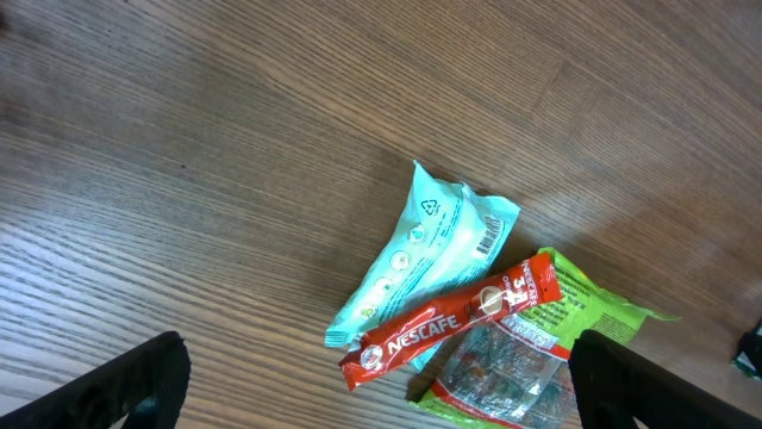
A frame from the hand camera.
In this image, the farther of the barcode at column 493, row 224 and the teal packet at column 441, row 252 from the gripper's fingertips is the barcode.
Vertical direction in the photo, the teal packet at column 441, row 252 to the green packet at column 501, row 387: down.
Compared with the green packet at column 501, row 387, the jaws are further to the left in the image.
